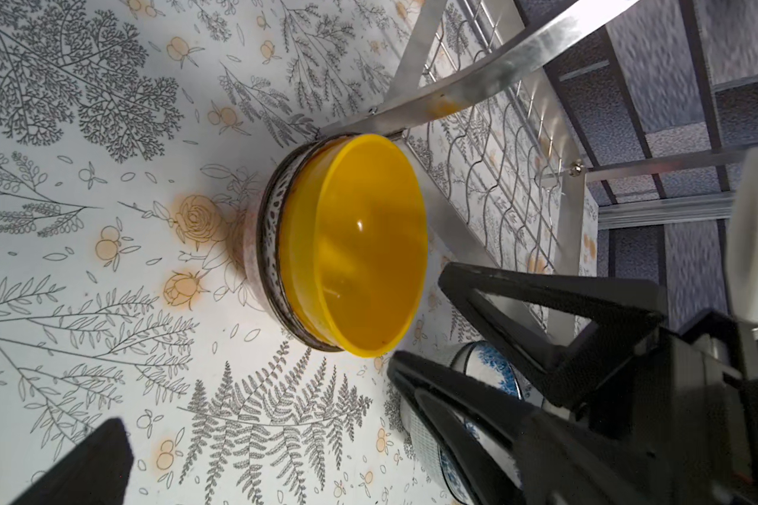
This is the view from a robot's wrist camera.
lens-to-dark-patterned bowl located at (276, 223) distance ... 20.3 centimeters.
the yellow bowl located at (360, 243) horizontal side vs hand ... Right.
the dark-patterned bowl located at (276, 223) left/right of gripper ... Left.
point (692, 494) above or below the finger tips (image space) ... Below.
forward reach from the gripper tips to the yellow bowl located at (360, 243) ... 16.0 centimeters.
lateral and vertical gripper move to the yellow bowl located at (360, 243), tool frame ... Right: 2.7 centimeters, down: 4.9 centimeters.
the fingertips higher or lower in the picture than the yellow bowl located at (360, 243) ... Lower.
